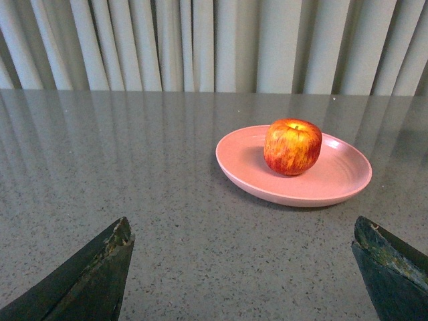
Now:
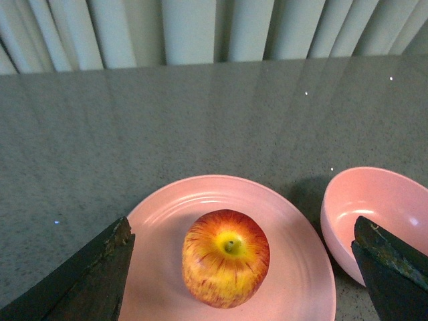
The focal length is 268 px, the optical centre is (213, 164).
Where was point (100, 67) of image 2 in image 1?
[212, 91]
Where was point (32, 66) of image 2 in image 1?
[171, 87]
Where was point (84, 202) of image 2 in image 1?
[200, 136]
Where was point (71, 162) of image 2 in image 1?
[192, 123]
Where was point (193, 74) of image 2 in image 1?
[276, 98]
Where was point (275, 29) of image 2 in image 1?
[342, 72]
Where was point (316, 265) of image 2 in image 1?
[359, 169]
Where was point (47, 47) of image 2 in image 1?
[183, 75]
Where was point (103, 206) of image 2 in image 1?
[212, 139]
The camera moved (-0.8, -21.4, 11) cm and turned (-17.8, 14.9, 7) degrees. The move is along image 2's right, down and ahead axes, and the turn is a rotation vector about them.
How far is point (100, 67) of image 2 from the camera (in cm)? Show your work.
In image 1: (212, 91)
Lens distortion: small
Without the rotation = (212, 91) rotated by (17.8, -14.9, -7) degrees = (118, -11)
Shift in y = -11 − 67 = -78 px
Pixels from centre = -11 − 164 = -175 px
Depth = (focal length × move down − pixels from centre × move ahead) ÷ shift = (268 × (-21.4) − (-175) × 11) ÷ (-78) = (-5735.2 − (-1925)) ÷ (-78) = -3810.2 ÷ (-78) = 48.8 cm
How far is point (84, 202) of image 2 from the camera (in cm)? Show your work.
In image 1: (200, 136)
Lens distortion: small
Without the rotation = (200, 136) rotated by (17.8, -14.9, -7) degrees = (113, 49)
Shift in y = 49 − 202 = -153 px
Pixels from centre = 49 − 164 = -115 px
Depth = (focal length × move down − pixels from centre × move ahead) ÷ shift = (268 × (-21.4) − (-115) × 11) ÷ (-153) = (-5735.2 − (-1265)) ÷ (-153) = -4470.2 ÷ (-153) = 29.2 cm
